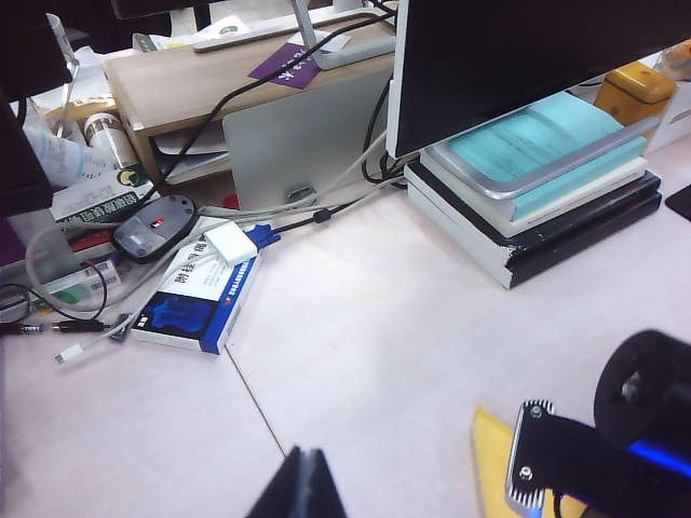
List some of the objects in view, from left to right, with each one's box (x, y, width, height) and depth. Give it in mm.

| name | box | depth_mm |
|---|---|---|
| black monitor | [0, 0, 71, 216] | 518 |
| white cable | [25, 222, 95, 86] | 505 |
| white cable | [55, 251, 162, 114] | 512 |
| wooden monitor stand | [104, 23, 289, 158] | 651 |
| blue and white box | [132, 236, 129, 118] | 548 |
| white cable | [198, 204, 136, 16] | 651 |
| white power adapter | [204, 221, 54, 44] | 601 |
| white cable | [235, 177, 170, 46] | 709 |
| black monitor | [388, 0, 303, 156] | 453 |
| black book | [406, 163, 255, 125] | 586 |
| teal book | [446, 93, 201, 127] | 636 |
| yellow container | [595, 62, 81, 63] | 707 |

